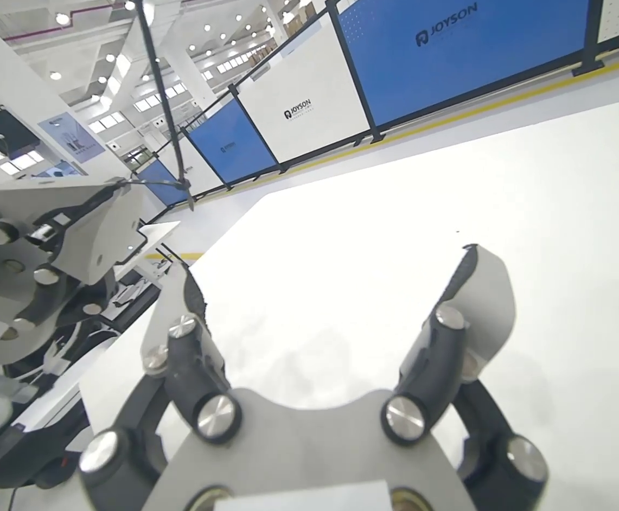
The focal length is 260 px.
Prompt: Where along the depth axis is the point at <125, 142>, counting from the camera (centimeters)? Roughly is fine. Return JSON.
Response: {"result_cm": 526}

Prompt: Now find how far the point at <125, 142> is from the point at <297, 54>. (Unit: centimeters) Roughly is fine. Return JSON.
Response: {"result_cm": 509}

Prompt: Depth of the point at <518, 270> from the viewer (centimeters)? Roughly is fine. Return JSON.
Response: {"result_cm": 20}

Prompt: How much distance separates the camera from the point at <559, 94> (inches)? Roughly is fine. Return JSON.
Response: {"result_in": 48}

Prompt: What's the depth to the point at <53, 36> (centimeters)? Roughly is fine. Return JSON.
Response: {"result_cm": 425}

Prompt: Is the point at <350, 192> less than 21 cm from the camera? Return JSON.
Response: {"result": false}

